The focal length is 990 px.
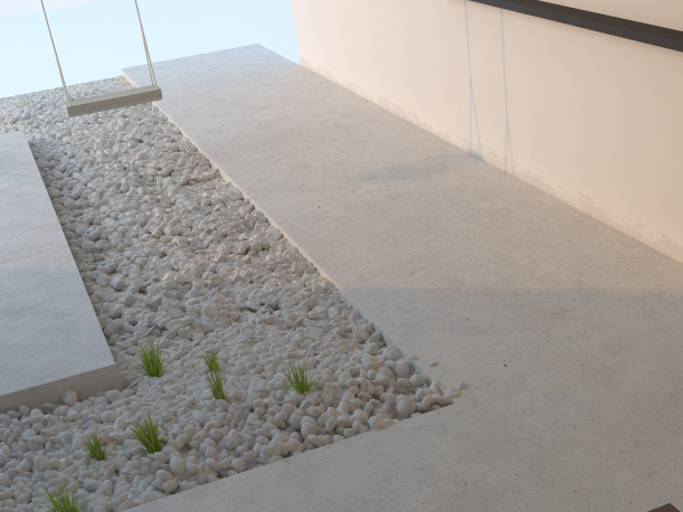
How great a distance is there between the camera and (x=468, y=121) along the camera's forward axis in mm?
4759

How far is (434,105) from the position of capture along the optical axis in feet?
16.7

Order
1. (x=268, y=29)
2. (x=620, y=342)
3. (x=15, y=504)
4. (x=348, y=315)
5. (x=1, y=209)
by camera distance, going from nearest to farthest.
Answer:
(x=15, y=504)
(x=620, y=342)
(x=348, y=315)
(x=1, y=209)
(x=268, y=29)

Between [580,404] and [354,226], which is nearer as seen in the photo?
[580,404]

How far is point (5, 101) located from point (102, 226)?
3.36m

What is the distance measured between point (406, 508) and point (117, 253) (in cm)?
237

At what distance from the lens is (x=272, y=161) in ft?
16.8

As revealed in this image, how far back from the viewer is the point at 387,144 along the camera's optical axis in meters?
5.13

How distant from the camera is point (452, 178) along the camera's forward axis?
178 inches

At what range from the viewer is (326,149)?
5.19 m

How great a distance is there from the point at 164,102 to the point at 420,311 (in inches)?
147

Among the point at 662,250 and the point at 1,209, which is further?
the point at 1,209

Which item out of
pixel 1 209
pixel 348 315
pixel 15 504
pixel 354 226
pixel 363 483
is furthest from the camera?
pixel 1 209

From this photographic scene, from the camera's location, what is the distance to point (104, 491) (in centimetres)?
263

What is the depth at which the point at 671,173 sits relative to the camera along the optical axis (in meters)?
3.34

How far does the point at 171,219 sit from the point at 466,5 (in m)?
1.63

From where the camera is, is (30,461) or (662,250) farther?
(662,250)

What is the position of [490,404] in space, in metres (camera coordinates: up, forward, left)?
(-0.41, 2.71, -0.42)

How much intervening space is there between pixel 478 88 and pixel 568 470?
2.55 metres

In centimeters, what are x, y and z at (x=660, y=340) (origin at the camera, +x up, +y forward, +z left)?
(-25, 292, -96)

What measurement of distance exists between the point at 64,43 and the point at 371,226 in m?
10.4

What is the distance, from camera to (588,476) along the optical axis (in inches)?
92.3

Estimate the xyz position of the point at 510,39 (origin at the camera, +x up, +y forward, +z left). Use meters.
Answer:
(0.90, 4.20, -0.71)
